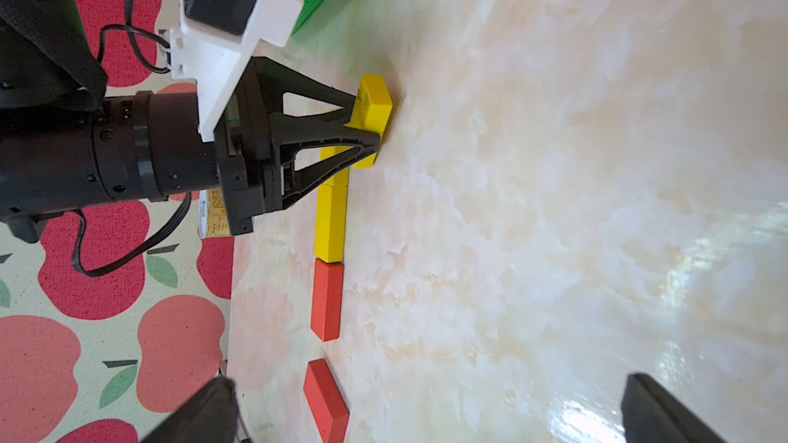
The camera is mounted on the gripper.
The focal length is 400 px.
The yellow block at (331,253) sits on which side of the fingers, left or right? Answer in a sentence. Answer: From the hand's current position, the yellow block at (331,253) is to the left.
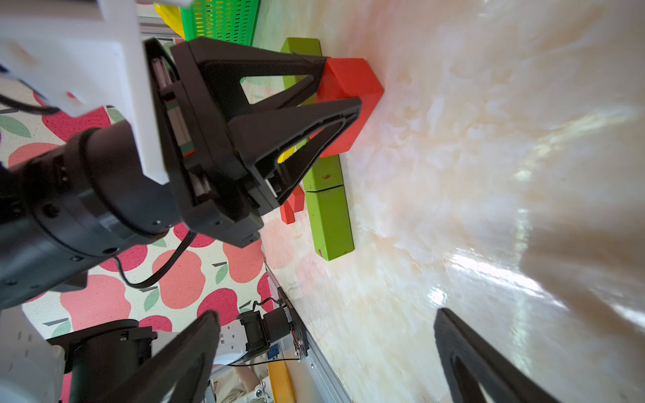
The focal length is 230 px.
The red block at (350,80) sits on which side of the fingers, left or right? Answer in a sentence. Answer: From the hand's current position, the red block at (350,80) is to the right.
